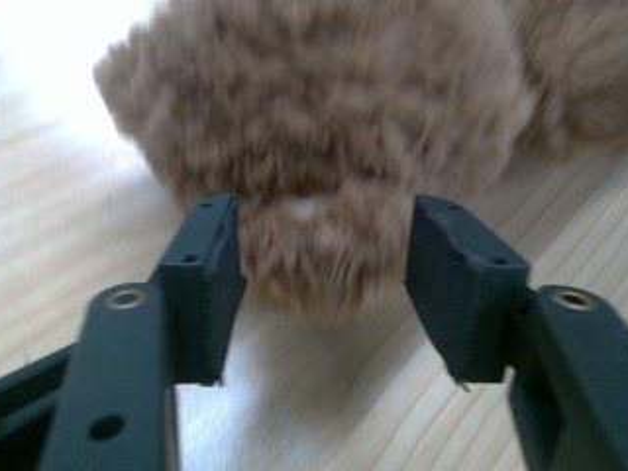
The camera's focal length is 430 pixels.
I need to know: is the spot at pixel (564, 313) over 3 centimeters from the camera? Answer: Yes
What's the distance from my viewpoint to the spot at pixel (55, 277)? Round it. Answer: 17 centimeters
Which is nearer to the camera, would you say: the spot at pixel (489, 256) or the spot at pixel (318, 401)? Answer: The spot at pixel (489, 256)
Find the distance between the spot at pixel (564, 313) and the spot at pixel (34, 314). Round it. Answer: 18 centimeters
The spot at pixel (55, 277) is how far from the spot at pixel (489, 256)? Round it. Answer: 17 centimeters
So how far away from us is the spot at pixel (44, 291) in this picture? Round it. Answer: 17 centimeters
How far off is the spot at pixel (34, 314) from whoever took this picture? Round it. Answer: 16 centimeters
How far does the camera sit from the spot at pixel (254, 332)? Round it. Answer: 16 centimeters
